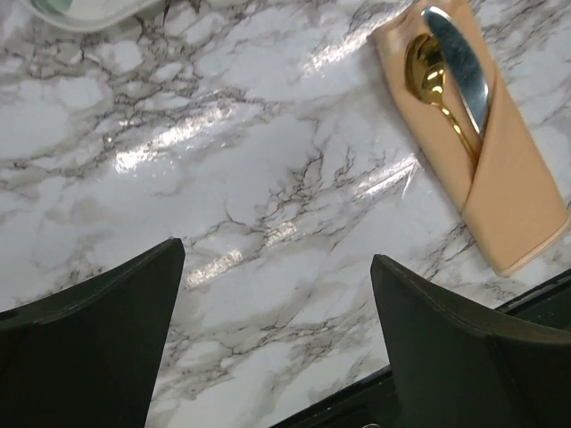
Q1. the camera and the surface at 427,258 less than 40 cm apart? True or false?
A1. true

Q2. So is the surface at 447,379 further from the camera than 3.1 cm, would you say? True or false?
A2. true

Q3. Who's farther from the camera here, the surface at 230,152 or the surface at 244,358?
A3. surface at 244,358

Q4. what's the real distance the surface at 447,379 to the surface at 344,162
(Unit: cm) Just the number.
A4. 23.9

